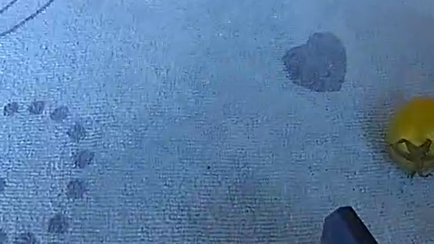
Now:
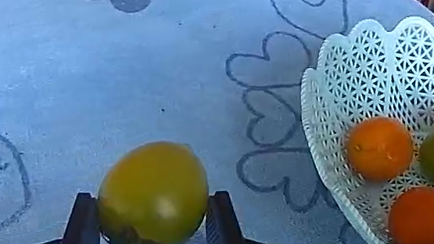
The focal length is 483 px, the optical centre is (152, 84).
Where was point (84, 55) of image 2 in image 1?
out of view
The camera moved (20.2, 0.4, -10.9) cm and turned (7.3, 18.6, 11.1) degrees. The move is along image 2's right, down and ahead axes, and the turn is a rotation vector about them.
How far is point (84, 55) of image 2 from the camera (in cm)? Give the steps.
Same point in image 1: out of view, so can't triangulate
Estimated depth ~ 37.0 cm
